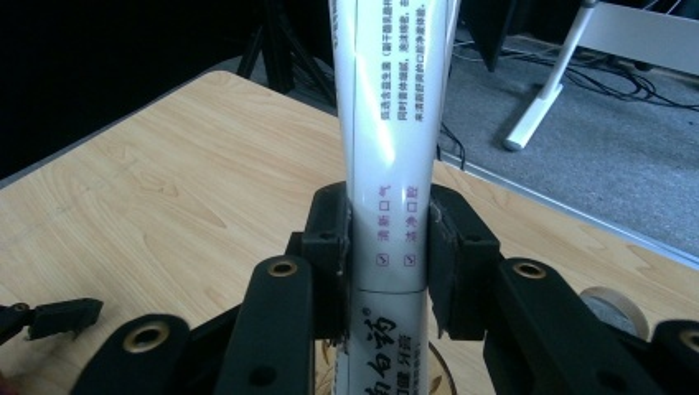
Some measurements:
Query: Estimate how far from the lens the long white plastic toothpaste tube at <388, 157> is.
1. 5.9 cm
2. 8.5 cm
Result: 2
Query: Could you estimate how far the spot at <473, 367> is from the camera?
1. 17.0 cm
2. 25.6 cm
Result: 2
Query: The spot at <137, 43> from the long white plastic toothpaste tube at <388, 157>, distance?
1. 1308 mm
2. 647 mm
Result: 1
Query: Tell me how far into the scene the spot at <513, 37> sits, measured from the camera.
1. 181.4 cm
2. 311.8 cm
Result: 1
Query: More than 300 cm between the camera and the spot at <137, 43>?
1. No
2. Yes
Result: 1
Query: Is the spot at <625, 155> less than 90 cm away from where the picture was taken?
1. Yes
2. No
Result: 2
